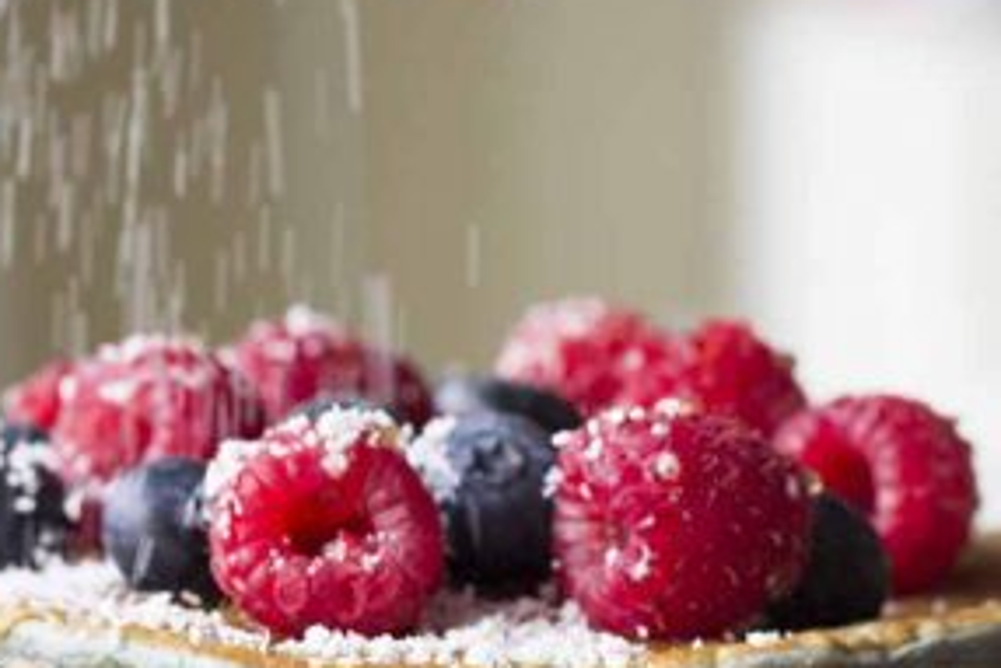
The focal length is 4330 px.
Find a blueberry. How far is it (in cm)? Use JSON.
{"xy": [491, 498], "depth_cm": 36.6}
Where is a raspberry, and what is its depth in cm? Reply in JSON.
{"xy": [677, 522], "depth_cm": 35.1}
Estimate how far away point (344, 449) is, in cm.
35.5
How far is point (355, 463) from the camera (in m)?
0.355
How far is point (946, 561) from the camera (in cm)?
39.2
